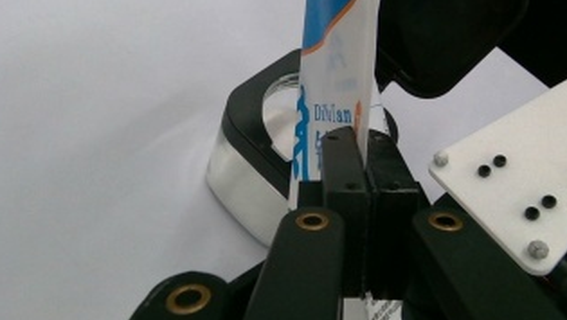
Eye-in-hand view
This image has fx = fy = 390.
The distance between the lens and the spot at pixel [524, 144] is one hundred thirty-one millimetres.
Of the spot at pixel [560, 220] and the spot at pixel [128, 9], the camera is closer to the spot at pixel [560, 220].
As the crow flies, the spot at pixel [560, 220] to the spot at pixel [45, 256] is two hundred twenty-three millimetres.
